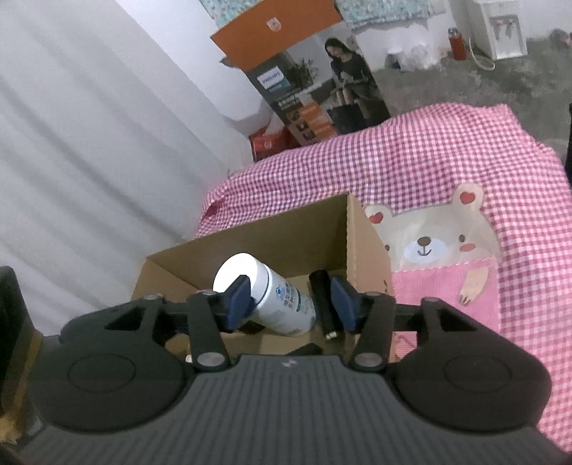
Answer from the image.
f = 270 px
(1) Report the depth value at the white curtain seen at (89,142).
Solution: 100.0 centimeters
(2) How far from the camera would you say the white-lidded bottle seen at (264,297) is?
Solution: 22.6 centimeters
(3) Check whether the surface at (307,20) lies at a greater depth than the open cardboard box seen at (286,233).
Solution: yes
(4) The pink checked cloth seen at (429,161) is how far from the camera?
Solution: 31.6 centimeters
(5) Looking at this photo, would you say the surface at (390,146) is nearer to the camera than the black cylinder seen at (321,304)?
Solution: no
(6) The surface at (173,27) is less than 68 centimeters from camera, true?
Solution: no
